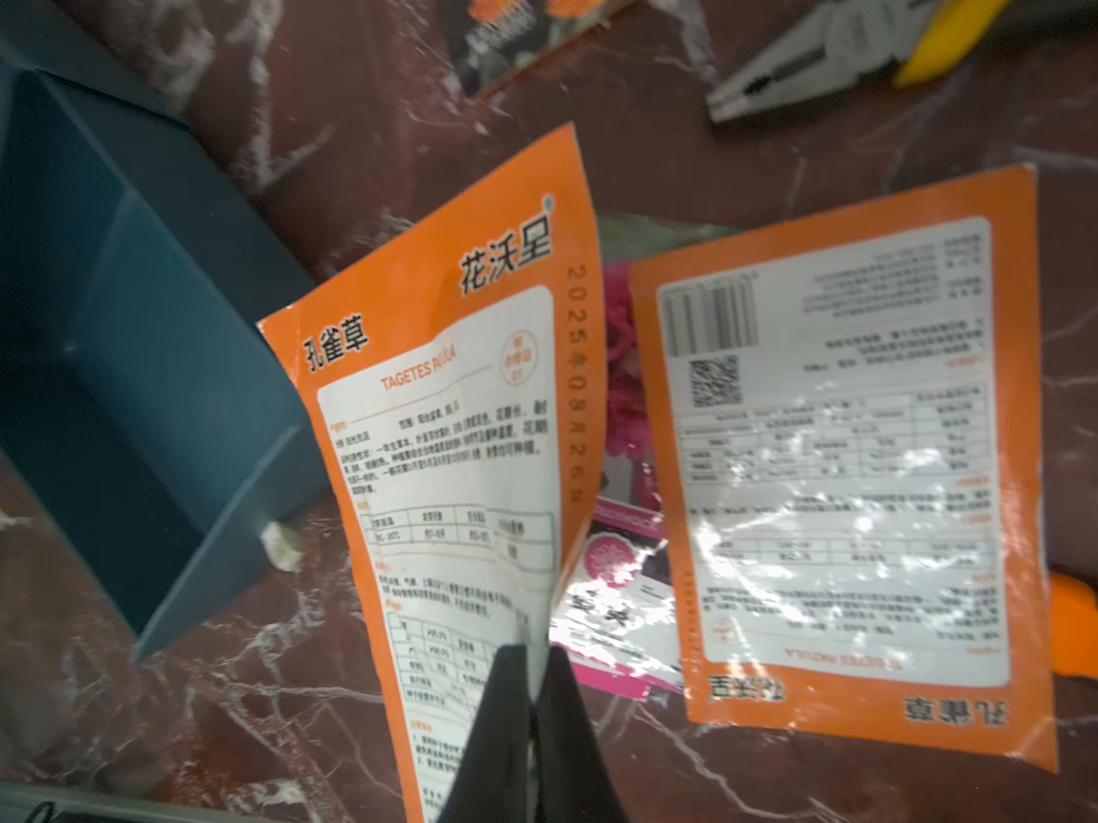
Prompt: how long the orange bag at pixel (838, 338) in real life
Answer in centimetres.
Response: 17.7 cm.

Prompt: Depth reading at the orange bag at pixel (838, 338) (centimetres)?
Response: 15.4 cm.

